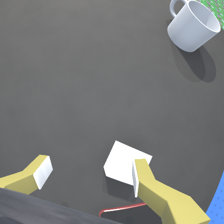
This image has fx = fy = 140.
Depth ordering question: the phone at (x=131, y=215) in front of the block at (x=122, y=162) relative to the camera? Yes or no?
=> No.
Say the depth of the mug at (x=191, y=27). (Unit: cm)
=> Approx. 18.7 cm.
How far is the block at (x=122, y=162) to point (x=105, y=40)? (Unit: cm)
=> Approx. 20.6 cm.
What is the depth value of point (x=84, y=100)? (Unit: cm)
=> Approx. 20.9 cm.
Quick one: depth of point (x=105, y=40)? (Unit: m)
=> Approx. 0.227 m.
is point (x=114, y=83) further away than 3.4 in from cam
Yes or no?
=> Yes.
